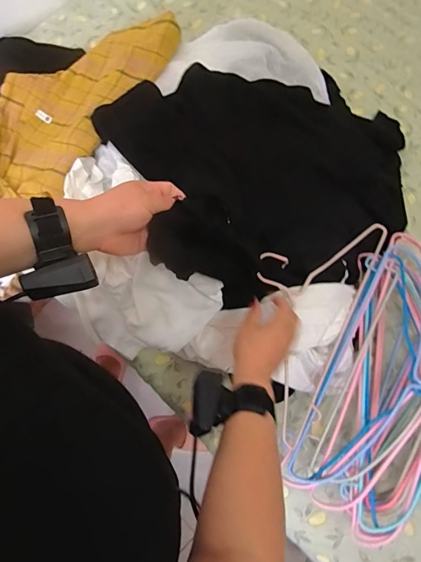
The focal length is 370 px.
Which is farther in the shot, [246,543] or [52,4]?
[52,4]

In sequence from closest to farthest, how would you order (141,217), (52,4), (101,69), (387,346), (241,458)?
(241,458) < (141,217) < (387,346) < (101,69) < (52,4)

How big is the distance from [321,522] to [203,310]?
0.42 m

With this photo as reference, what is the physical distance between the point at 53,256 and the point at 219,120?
1.171ft

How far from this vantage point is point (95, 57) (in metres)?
0.82

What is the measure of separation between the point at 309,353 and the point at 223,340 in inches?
6.16

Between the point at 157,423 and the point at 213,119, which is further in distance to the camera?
the point at 157,423

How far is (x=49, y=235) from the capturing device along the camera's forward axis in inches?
14.23

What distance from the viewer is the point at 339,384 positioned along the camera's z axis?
0.68 meters

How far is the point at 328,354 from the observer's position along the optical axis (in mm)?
654

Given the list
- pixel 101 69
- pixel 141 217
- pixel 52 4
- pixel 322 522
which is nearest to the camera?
pixel 141 217

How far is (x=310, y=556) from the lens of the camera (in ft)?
2.13

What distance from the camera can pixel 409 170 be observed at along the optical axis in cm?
78.4

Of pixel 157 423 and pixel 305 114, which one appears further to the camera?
pixel 157 423

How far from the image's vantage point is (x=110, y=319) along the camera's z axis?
0.76 m

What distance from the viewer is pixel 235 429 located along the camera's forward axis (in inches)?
15.17

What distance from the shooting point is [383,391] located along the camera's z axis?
0.67 m

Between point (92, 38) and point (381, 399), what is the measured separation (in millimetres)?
1023

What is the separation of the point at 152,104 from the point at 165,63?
0.434 feet

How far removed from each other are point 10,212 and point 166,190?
0.17m

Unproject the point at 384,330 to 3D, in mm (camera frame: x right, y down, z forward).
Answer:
(341, 97, 724)

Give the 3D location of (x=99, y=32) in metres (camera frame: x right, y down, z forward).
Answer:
(-0.271, -0.608, 0.901)

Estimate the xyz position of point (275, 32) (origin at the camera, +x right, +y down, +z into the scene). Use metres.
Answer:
(0.141, -0.537, 0.798)
